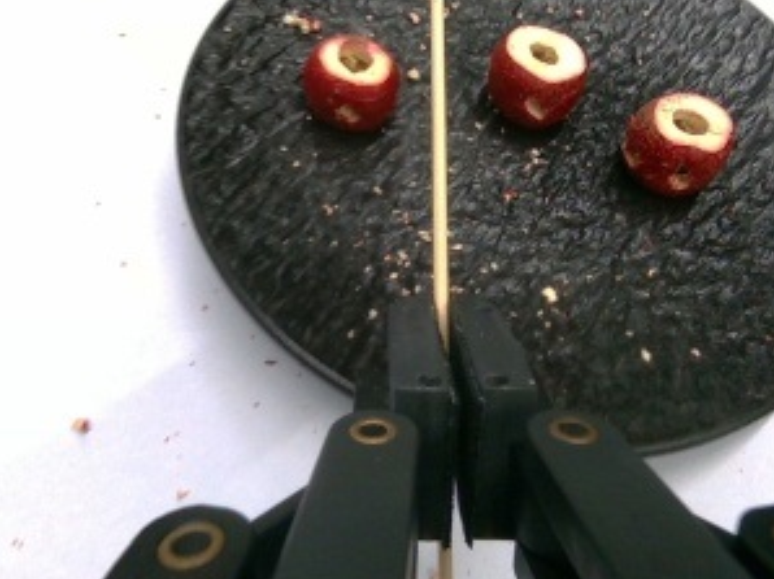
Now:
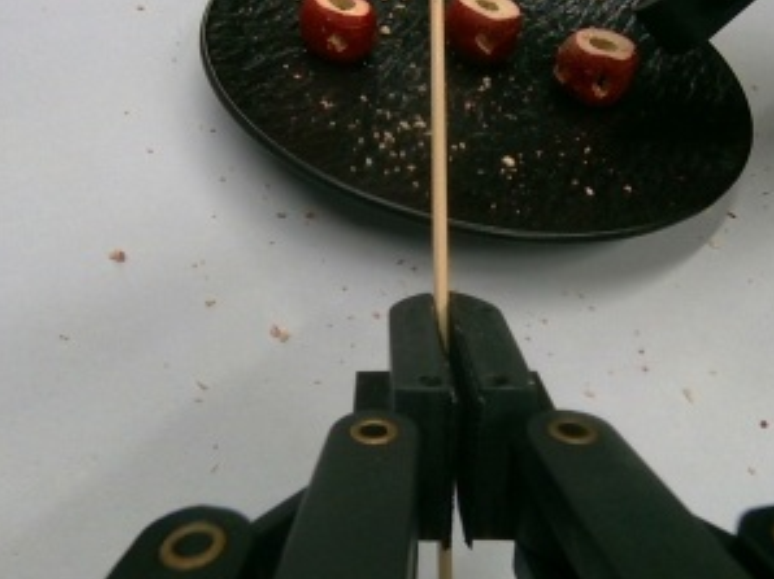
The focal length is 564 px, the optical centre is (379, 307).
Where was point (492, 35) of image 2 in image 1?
[546, 100]
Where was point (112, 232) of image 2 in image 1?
[80, 391]
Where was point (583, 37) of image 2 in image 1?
[664, 110]
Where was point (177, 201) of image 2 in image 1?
[151, 341]
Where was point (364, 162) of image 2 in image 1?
[367, 316]
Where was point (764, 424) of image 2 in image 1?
out of view
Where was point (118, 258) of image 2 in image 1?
[81, 427]
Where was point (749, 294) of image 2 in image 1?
out of view
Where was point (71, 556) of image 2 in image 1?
out of view
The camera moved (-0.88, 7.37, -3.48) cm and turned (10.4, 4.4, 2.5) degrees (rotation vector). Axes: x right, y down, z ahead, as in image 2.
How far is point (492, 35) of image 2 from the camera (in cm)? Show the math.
Match in image 1: (546, 100)
Lens distortion: small
With the camera's turn undone = (546, 100) rotated by (-10.4, -4.4, -2.5) degrees = (487, 207)
Shift in y = 207 - 35 = 172 px
Pixels from centre = 207 - 307 = -100 px
Depth = (focal length × move down - pixels from centre × move ahead) / shift = (564 × 7.37 - (-100) × (-3.48)) / 172 = (4156.68 - 348) / 172 = 3808.68 / 172 = 22.1 cm
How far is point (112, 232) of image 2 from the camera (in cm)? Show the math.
Match in image 1: (80, 391)
Lens distortion: small
With the camera's turn undone = (80, 391) rotated by (-10.4, -4.4, -2.5) degrees = (12, 522)
Shift in y = 522 - 232 = 290 px
Pixels from centre = 522 - 307 = 215 px
Depth = (focal length × move down - pixels from centre × move ahead) / shift = (564 × 7.37 - 215 × (-3.48)) / 290 = (4156.68 - (-748.2)) / 290 = 4904.88 / 290 = 16.9 cm
